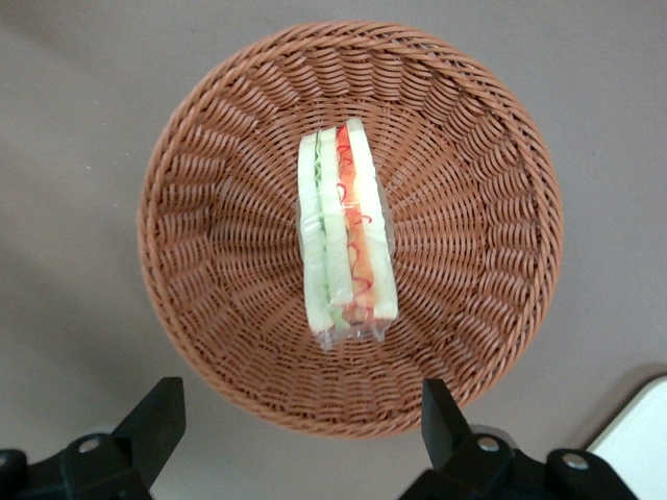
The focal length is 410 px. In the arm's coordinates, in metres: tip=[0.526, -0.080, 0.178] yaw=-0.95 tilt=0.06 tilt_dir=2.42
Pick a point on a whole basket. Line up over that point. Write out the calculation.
Whole basket: at (219, 344)
Spot straight below the gripper: (317, 342)
Error right in the image ~ -0.089 m
Error up in the image ~ -0.044 m
Image right, in the arm's axes = (cos(yaw), sin(yaw)) = (cos(-0.95), sin(-0.95)) = (0.582, -0.813)
Image up, in the arm's axes = (-sin(yaw), cos(yaw)) = (0.813, 0.582)
Move = error right * image right + error up * image up = -0.089 * (0.582, -0.813) + (-0.044) * (0.813, 0.582) = (-0.088, 0.047) m
New position = tip + move = (0.526, -0.080) + (-0.088, 0.047) = (0.438, -0.033) m
Distance to move = sqrt((-0.088)**2 + 0.047**2) = 0.100 m
Lined up before the move (within 0.02 m)? 0.100 >= 0.02, so no
